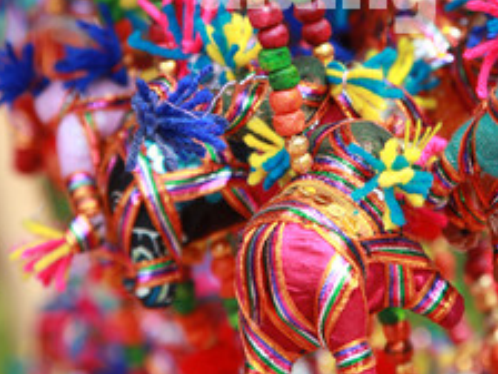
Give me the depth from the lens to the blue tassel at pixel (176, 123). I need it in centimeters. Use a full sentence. Along the camera's viewing axis, the blue tassel at pixel (176, 123) is 68.6cm out.
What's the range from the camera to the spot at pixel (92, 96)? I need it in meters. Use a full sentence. The spot at pixel (92, 96) has a depth from the camera of 0.782m.
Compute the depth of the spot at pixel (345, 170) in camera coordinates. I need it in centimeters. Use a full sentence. The estimated depth of the spot at pixel (345, 170) from the camera is 67.6cm.
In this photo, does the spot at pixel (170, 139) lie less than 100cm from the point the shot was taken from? Yes.
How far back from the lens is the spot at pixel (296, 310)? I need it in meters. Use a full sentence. The spot at pixel (296, 310) appears at a camera distance of 0.659m.
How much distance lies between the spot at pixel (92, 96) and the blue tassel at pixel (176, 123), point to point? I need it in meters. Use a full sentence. In the real scene, the spot at pixel (92, 96) and the blue tassel at pixel (176, 123) are separated by 0.107m, point to point.
